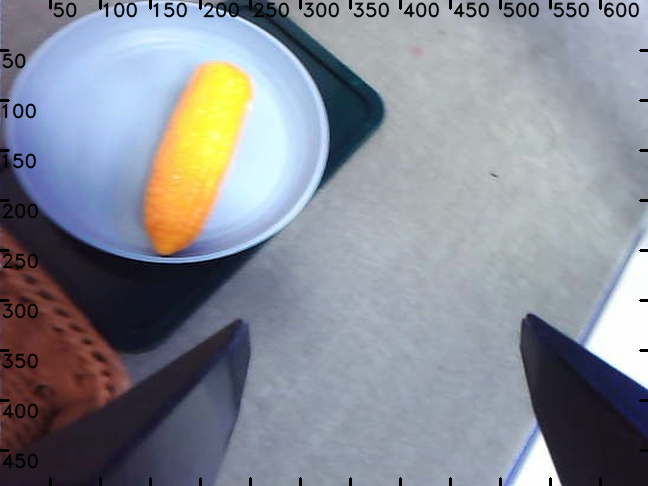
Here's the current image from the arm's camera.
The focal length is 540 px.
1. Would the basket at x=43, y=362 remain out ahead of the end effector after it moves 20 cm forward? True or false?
false
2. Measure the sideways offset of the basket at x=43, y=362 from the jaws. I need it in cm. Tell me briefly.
Close to 18.7 cm left.
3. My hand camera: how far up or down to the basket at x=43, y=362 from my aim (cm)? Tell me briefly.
Jog 11.2 cm down.
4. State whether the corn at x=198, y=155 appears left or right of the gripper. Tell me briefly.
Left, no doubt.
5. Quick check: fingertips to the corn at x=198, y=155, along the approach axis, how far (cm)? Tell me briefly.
Estimated 23.6 cm.
